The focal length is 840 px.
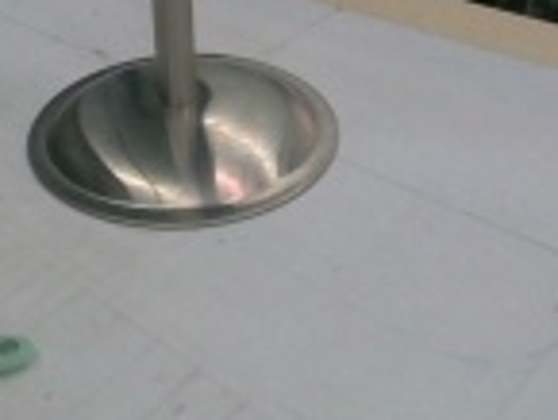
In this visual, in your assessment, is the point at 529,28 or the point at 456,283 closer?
the point at 456,283

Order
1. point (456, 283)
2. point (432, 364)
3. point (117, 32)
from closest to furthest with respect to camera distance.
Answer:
point (432, 364)
point (456, 283)
point (117, 32)

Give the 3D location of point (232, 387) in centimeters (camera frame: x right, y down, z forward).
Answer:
(-1.7, 5.8, 28.6)

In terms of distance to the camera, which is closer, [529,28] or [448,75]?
[448,75]

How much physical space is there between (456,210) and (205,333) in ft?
0.399

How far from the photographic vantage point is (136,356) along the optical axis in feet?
0.963

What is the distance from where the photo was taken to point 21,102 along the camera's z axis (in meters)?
0.428

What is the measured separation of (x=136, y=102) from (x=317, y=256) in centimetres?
13.5

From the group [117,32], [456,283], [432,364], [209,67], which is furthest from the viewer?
[117,32]

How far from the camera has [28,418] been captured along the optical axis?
0.270 metres

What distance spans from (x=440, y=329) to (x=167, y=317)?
0.094 metres

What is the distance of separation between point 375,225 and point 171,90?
11.3cm

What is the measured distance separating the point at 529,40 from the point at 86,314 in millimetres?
299

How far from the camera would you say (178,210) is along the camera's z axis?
351 mm

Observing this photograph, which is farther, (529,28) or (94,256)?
(529,28)

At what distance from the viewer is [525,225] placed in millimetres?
358

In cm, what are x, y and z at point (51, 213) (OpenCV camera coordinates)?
(-9.8, 0.2, 35.4)

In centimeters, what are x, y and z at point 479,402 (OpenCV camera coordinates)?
(5.9, 5.9, 28.8)

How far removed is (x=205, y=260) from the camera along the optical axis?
13.16 inches

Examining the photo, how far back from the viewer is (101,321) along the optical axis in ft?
1.002

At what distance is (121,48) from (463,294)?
0.248 metres

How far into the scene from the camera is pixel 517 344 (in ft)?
1.010

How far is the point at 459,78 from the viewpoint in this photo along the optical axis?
0.451 m
